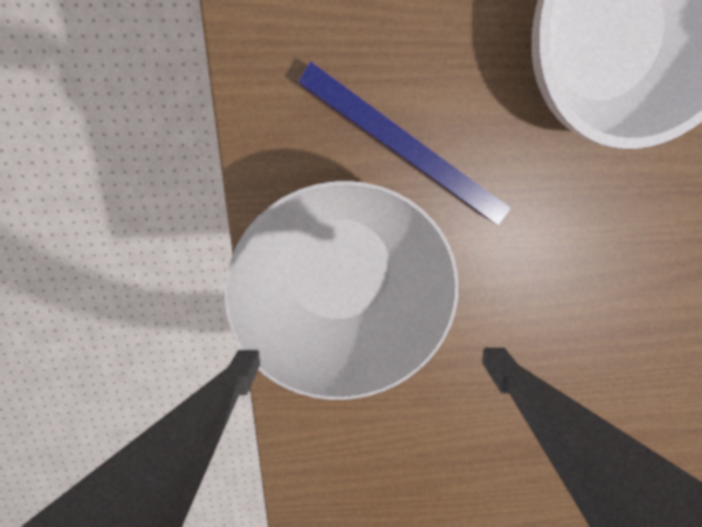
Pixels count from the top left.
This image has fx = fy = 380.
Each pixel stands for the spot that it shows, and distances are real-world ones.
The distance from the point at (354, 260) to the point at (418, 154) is 0.071 m.
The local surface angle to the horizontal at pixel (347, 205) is 54°.
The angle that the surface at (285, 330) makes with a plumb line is 34°.
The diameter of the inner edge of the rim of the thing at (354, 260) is 0.112 m.
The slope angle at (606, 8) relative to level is 0°.
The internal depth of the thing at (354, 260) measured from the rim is 0.045 m.
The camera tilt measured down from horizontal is 72°.
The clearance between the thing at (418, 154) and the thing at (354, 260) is 0.028 m.
